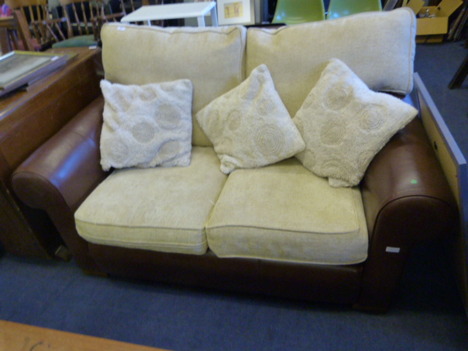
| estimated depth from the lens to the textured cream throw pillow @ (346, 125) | 172 cm |
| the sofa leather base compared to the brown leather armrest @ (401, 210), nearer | the brown leather armrest |
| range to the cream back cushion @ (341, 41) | 185 cm |
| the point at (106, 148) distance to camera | 195 cm |
